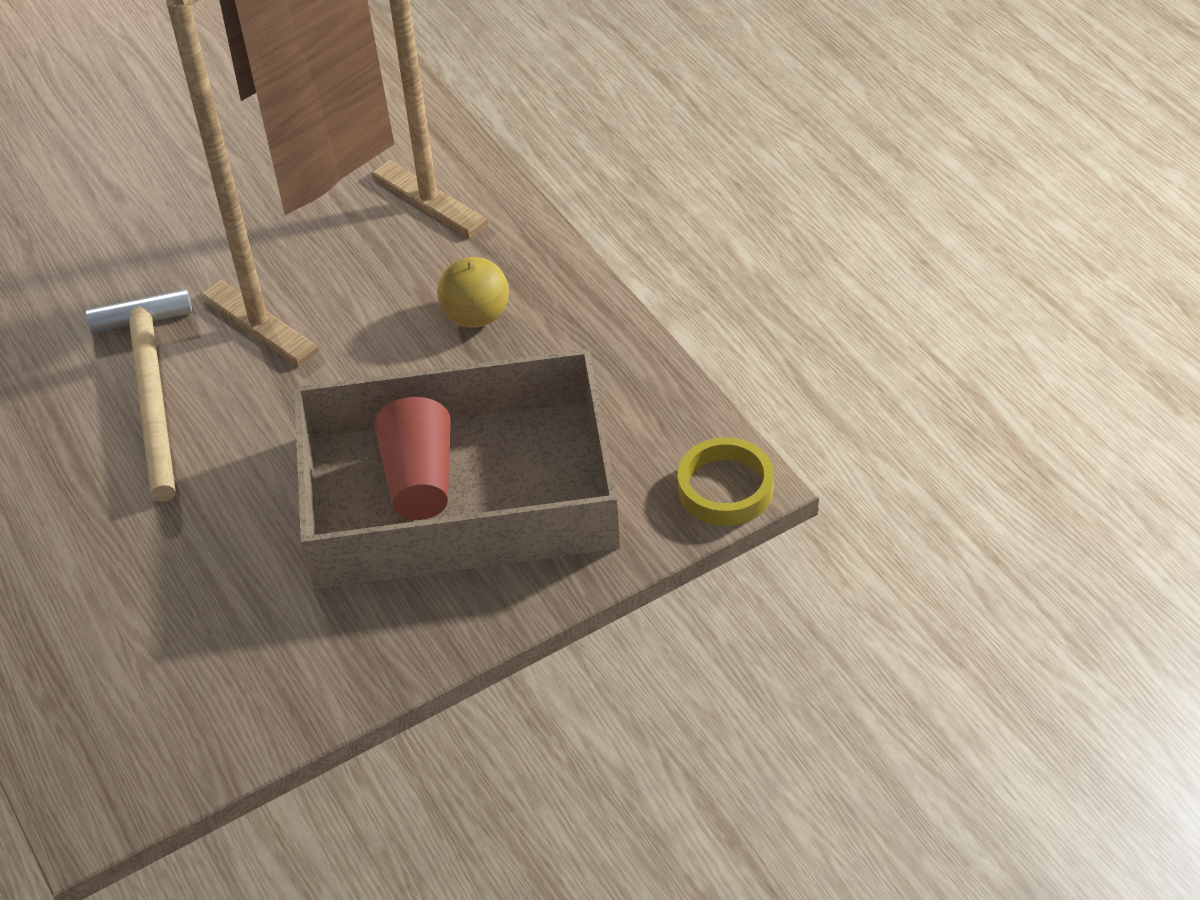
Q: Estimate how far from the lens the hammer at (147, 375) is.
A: Approx. 2.06 meters
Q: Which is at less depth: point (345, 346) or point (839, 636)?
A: Point (345, 346)
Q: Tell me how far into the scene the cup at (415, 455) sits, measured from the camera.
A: Approx. 1.91 meters
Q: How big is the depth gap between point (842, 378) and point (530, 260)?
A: Approx. 0.75 meters
